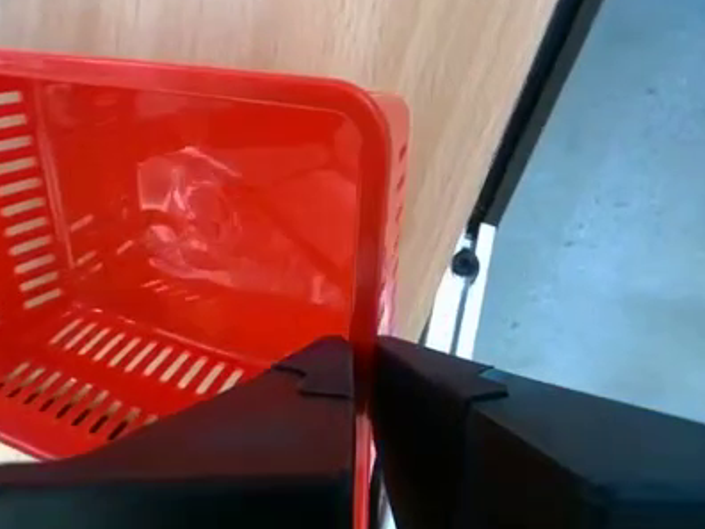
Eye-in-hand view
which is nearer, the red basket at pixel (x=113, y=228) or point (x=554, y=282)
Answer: red basket at pixel (x=113, y=228)
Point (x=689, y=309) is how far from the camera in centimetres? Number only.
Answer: 109.5
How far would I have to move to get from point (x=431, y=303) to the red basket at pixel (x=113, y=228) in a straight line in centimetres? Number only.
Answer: 11.8
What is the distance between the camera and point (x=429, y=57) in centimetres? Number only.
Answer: 17.7
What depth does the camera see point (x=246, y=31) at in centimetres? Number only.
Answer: 17.5
